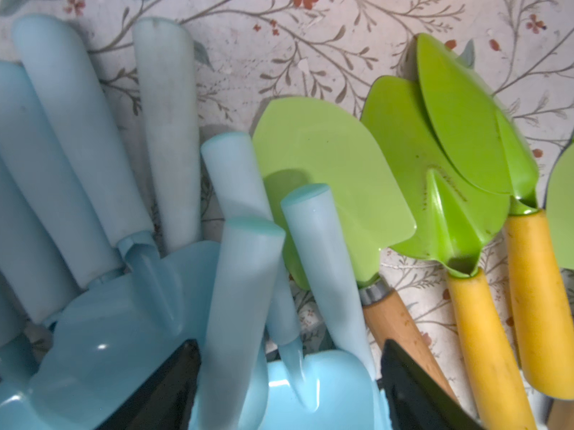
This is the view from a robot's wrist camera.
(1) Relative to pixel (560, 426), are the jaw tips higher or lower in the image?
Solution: higher
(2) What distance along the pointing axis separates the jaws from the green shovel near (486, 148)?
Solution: roughly 2.4 inches
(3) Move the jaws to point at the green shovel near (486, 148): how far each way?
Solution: right by 4.0 inches, up by 2.4 inches
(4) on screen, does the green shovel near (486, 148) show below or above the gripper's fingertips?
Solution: above
